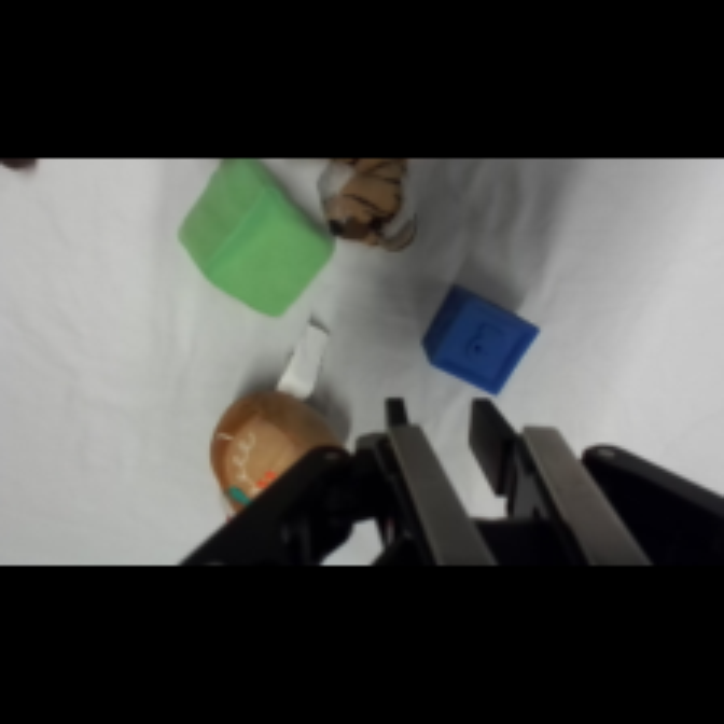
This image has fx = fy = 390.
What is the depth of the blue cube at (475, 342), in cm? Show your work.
Actual span ≈ 5.3 cm
Opposite edges: (458, 375), (496, 304)
Span in the image = sqrt((496 - 458)^2 + (375 - 304)^2) = 81 px
Depth = focal length * actual span / span in the image = 390 * 5.3 / 81 = 25.5 cm
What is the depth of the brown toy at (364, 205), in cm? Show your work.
Actual span ≈ 5.8 cm
Opposite edges: (318, 205), (408, 205)
Span in the image = 408 - 318 = 90 px
Depth = focal length * actual span / span in the image = 390 * 5.8 / 90 = 25.1 cm
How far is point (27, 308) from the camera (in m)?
0.319
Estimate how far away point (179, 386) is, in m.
0.336
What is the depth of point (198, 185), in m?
0.286
